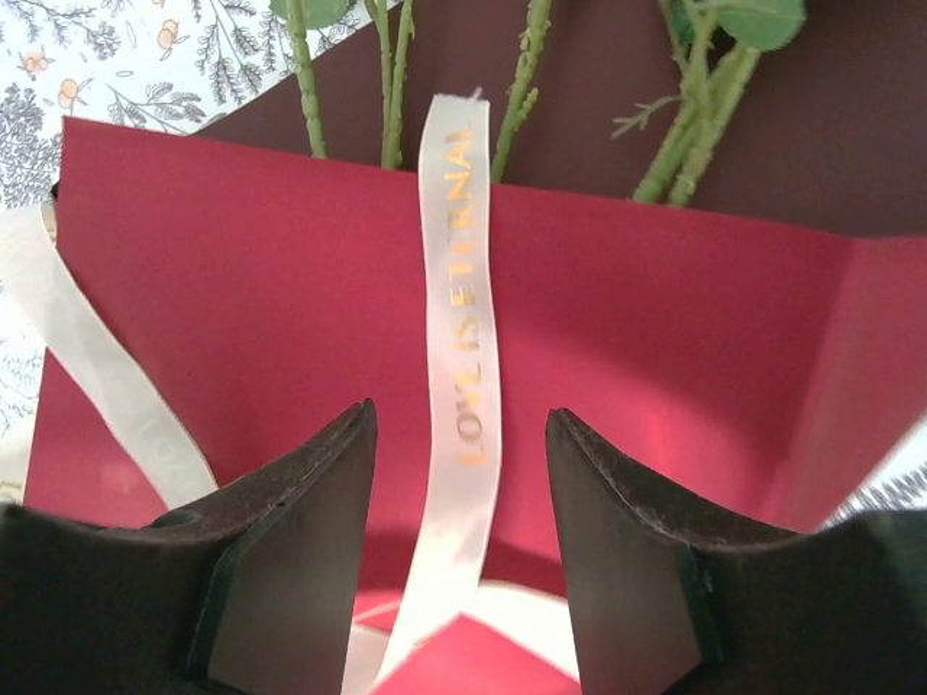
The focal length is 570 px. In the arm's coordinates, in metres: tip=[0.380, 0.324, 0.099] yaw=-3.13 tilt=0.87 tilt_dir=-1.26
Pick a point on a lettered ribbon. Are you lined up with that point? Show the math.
Lettered ribbon: pixel (464, 304)
Going straight down, the gripper lands at: (496, 400)
Offset right in the picture ≈ -0.011 m
Offset up in the picture ≈ 0.030 m
Picture right, in the arm's axes = (cos(yaw), sin(yaw)) = (cos(-3.13), sin(-3.13)) = (-1.000, -0.012)
Picture up, in the arm's axes = (-sin(yaw), cos(yaw)) = (0.012, -1.000)
Move = offset right × picture right + offset up × picture up = -0.011 × (-1.000, -0.012) + 0.030 × (0.012, -1.000) = (0.011, -0.030) m
Target = tip + move = (0.380, 0.324) + (0.011, -0.030) = (0.391, 0.294) m
Distance to move = √(0.011² + (-0.030)²) = 0.032 m
Lined up (within 0.02 m)? 0.032 ≥ 0.02, so no
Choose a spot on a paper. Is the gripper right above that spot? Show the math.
Paper: pixel (667, 304)
Going straight down, the gripper lands at: (496, 400)
Offset right in the picture ≈ 0.051 m
Offset up in the picture ≈ 0.030 m
Picture right, in the arm's axes = (cos(yaw), sin(yaw)) = (cos(-3.13), sin(-3.13)) = (-1.000, -0.012)
Picture up, in the arm's axes = (-sin(yaw), cos(yaw)) = (0.012, -1.000)
Move = offset right × picture right + offset up × picture up = 0.051 × (-1.000, -0.012) + 0.030 × (0.012, -1.000) = (-0.051, -0.031) m
Target = tip + move = (0.380, 0.324) + (-0.051, -0.031) = (0.329, 0.293) m
Distance to move = √((-0.051)² + (-0.031)²) = 0.060 m
Lined up (within 0.02 m)? 0.060 ≥ 0.02, so no
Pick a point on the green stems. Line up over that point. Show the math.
Green stems: pixel (388, 80)
Going straight down, the gripper lands at: (496, 400)
Offset right in the picture ≈ -0.054 m
Offset up in the picture ≈ 0.121 m
Picture right, in the arm's axes = (cos(yaw), sin(yaw)) = (cos(-3.13), sin(-3.13)) = (-1.000, -0.012)
Picture up, in the arm's axes = (-sin(yaw), cos(yaw)) = (0.012, -1.000)
Move = offset right × picture right + offset up × picture up = -0.054 × (-1.000, -0.012) + 0.121 × (0.012, -1.000) = (0.055, -0.120) m
Target = tip + move = (0.380, 0.324) + (0.055, -0.120) = (0.435, 0.204) m
Distance to move = √(0.055² + (-0.120)²) = 0.132 m
Lined up to begin with (within 0.02 m)? 0.132 ≥ 0.02, so no
